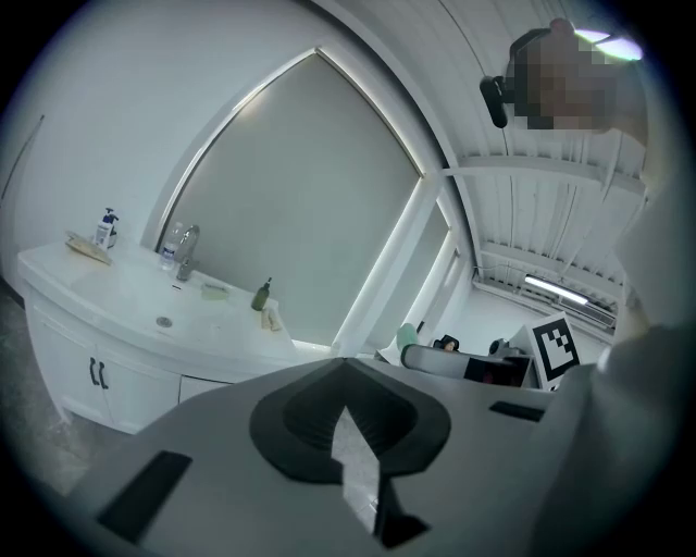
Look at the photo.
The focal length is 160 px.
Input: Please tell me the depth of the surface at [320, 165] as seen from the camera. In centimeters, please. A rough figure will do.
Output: 98 centimeters
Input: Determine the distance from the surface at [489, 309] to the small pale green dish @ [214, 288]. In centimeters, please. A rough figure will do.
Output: 431 centimeters
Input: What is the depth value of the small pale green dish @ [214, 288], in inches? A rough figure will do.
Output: 25 inches
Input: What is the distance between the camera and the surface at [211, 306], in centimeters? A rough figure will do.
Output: 60 centimeters
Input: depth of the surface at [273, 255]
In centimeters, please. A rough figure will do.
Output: 102 centimeters
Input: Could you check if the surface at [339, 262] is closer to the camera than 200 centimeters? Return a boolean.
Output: true
